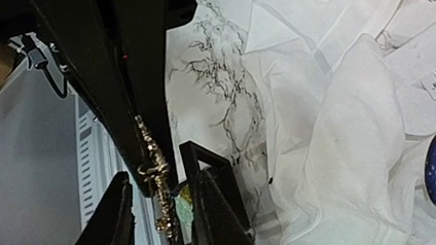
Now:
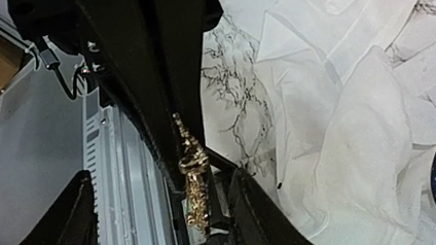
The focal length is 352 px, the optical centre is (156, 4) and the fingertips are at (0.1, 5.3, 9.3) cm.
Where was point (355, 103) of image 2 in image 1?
[343, 95]
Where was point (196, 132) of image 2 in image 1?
[161, 135]
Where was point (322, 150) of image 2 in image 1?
[311, 145]
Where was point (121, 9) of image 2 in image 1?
[79, 7]
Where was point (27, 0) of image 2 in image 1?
out of view
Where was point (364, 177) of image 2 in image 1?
[354, 173]
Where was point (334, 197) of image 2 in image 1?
[325, 193]
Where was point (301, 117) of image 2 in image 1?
[291, 110]
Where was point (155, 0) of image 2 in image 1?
out of view
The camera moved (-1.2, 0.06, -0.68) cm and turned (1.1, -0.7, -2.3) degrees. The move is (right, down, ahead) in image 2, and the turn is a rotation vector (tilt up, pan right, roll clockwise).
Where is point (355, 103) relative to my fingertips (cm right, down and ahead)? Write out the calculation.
Match in image 1: (343, 95)
Lens distortion: too large to triangulate
Depth ≈ 18.2 cm
Right of the camera ≈ 11.9 cm
Down from the camera ≈ 5.9 cm
Offset = (right, down, depth) − fingertips = (11.9, 5.9, 18.2) − (0.1, 5.3, 9.3) = (11.8, 0.6, 8.9) cm
Is that point where the fingertips would close? no
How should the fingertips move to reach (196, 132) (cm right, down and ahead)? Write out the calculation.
Match in image 1: (161, 135)
Lens distortion: too large to triangulate
Depth ≈ 11.0 cm
Right of the camera ≈ 1.3 cm
Down from the camera ≈ 4.2 cm
Offset = (right, down, depth) − fingertips = (1.3, 4.2, 11.0) − (0.1, 5.3, 9.3) = (1.2, -1.1, 1.7) cm
Is that point where the fingertips would close? no
